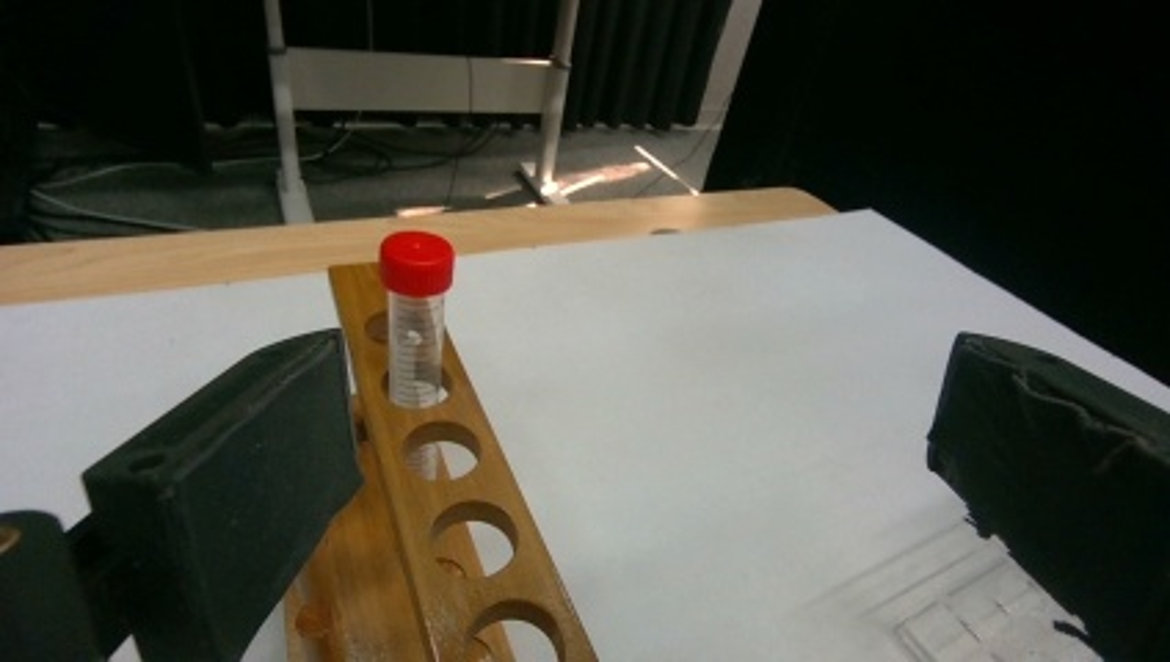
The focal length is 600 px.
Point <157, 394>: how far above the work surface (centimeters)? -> 0.0 cm.
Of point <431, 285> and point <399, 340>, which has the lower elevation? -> Point <399, 340>.
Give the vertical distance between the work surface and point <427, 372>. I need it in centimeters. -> 9.3 cm.
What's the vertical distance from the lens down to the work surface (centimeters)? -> 22.5 cm.
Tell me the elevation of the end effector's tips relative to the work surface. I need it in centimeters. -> 15.3 cm.
